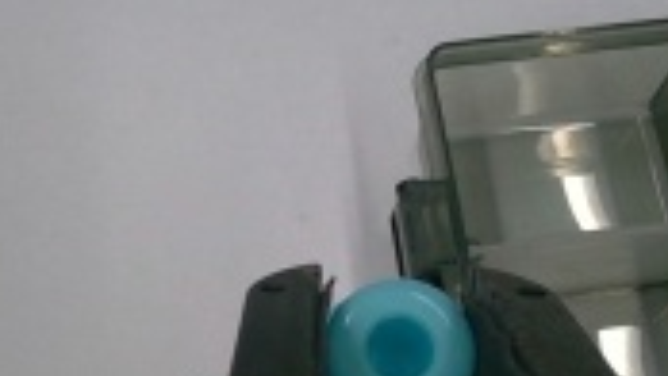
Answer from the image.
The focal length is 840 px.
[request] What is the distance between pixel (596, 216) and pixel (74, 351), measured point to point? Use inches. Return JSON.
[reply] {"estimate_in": 5.4}
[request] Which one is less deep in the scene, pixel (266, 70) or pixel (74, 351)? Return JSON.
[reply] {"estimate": "pixel (74, 351)"}
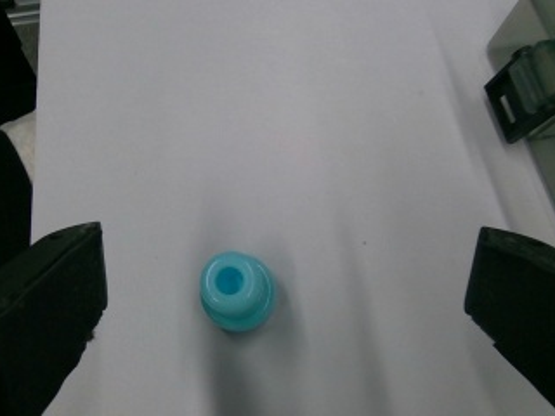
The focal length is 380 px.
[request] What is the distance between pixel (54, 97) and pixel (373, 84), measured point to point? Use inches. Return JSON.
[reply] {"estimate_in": 5.8}
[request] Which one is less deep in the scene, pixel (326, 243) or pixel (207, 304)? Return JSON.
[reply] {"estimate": "pixel (207, 304)"}
